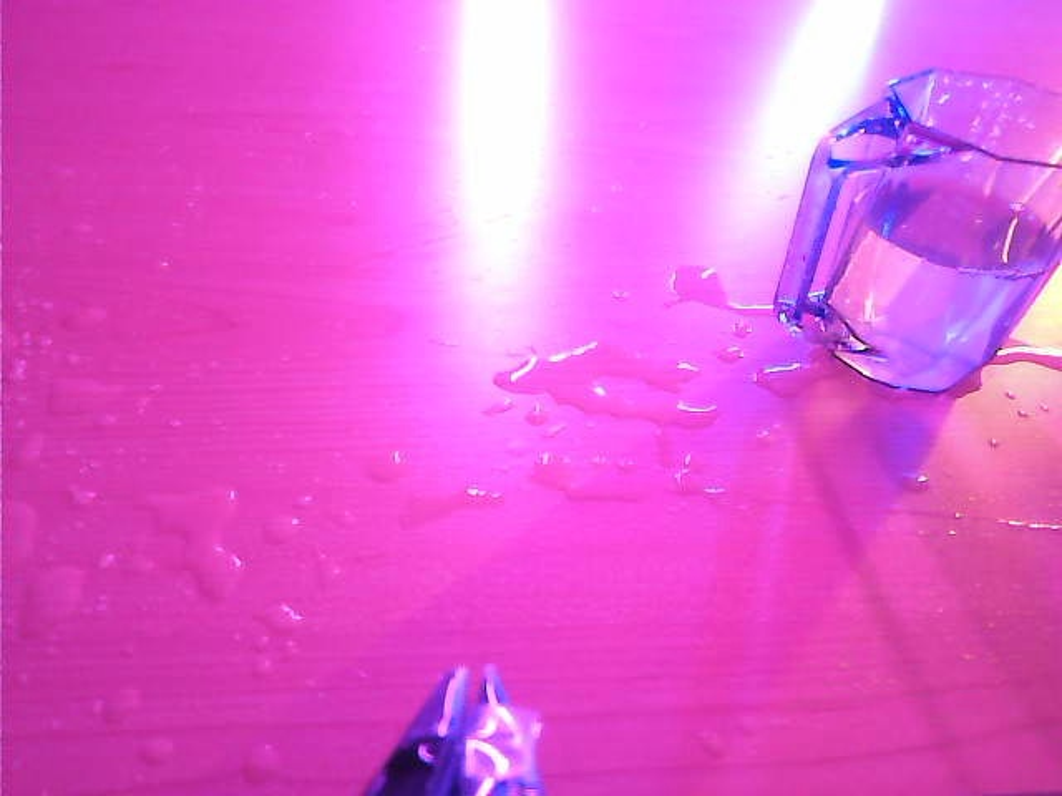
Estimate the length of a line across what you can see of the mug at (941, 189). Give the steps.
Real size ≈ 12.1 cm
Edge pixels: (889, 385), (973, 74)
Size in pixels = √((973 − 889)² + (385 − 74)²) = 322 px
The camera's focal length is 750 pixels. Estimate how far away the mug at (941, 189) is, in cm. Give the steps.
Depth = focal length × real size ÷ size in pixels = 750 × 12.1 ÷ 322 = 28.2 cm
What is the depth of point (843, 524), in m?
0.26
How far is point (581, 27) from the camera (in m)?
0.61
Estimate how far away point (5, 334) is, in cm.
29.7
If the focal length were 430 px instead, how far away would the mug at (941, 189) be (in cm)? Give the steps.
Depth = focal length × real size ÷ size in pixels = 430 × 12.1 ÷ 322 = 16.2 cm
